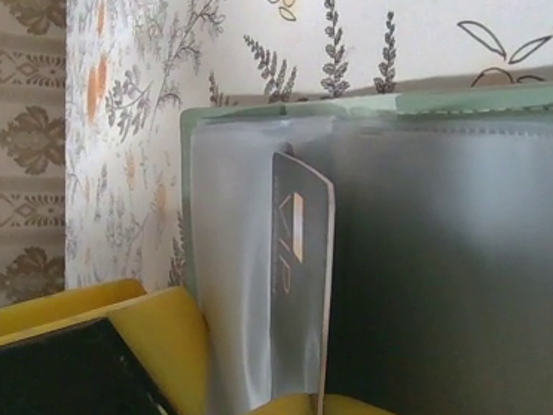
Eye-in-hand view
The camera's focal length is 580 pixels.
Point (37, 148) to point (348, 409), how far, in mm? A rough figure will do.

578mm.

Depth to point (469, 238), please. Give it in mm. A rough figure will do.

81mm.

Report the depth value at point (363, 100). Give it in mm. A rough figure will do.

110mm.

How far does the camera sit from point (37, 148), in mm? A rough figure will do.

596mm.

Distance from camera: which is greater, point (461, 104) or point (283, 238)?

Point (283, 238).

